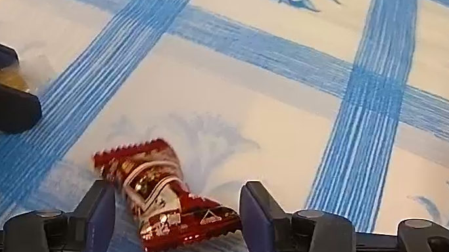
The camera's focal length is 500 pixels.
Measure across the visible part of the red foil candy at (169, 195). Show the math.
Physical span ≈ 3.7 cm
Endpoints: (138, 144), (197, 242)
Apparent span = sqrt((197 - 138)^2 + (242 - 144)^2) = 114 px
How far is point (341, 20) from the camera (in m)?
0.25
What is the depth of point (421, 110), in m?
0.21
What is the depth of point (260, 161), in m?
0.19
